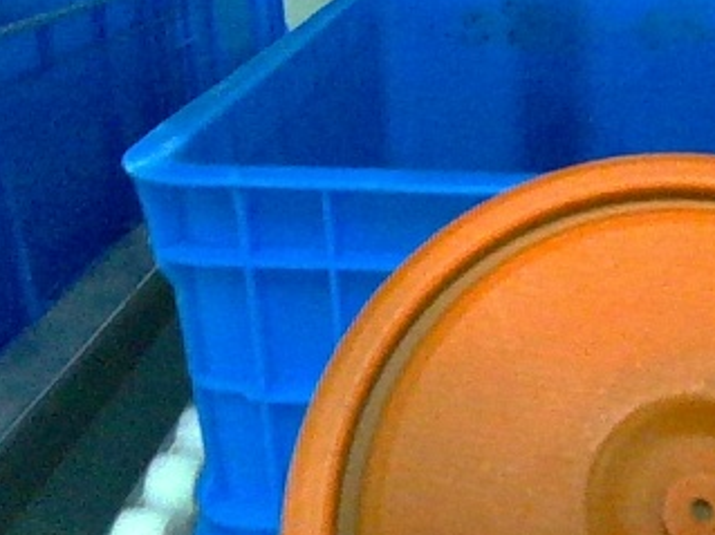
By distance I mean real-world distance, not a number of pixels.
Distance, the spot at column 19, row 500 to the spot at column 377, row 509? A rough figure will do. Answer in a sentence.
The distance from the spot at column 19, row 500 to the spot at column 377, row 509 is 15 inches.
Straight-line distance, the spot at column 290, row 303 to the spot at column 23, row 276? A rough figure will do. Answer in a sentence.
The real-world distance between the spot at column 290, row 303 and the spot at column 23, row 276 is approximately 11 inches.
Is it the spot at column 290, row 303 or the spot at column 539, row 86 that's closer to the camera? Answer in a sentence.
Between the spot at column 290, row 303 and the spot at column 539, row 86, the lens is nearest to the spot at column 290, row 303.
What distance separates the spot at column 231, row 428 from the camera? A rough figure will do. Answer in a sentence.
The z-distance from the camera to the spot at column 231, row 428 is 13 inches.
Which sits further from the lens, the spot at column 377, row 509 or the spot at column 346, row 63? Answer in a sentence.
Of the pair the spot at column 346, row 63 and the spot at column 377, row 509, the one farther out is the spot at column 346, row 63.
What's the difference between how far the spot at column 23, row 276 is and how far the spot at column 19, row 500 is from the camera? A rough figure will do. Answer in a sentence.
Depth-wise, the spot at column 23, row 276 exceeds the spot at column 19, row 500 by 4 inches.
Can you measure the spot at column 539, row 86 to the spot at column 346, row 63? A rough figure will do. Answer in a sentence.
A straight line from the spot at column 539, row 86 to the spot at column 346, row 63 would be 7 inches long.
